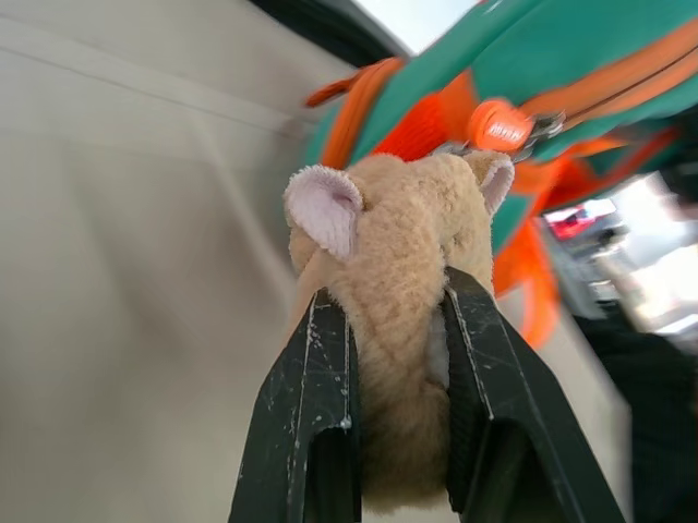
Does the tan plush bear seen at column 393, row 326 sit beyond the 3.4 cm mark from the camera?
Yes.
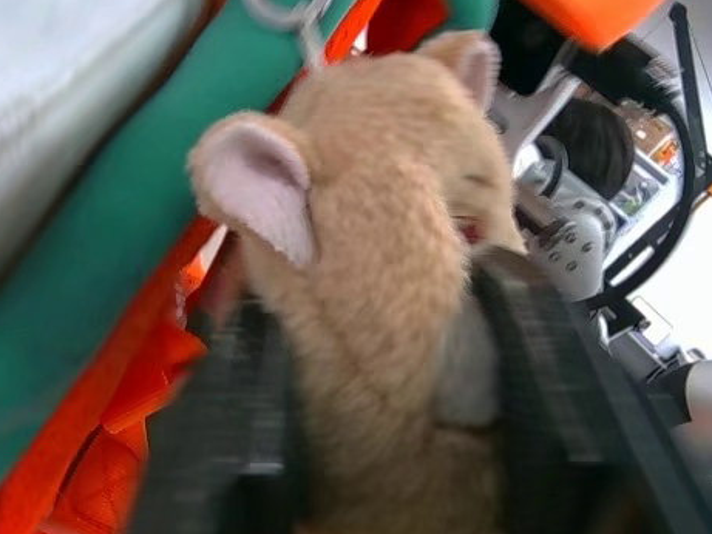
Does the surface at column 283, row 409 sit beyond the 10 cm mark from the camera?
No.
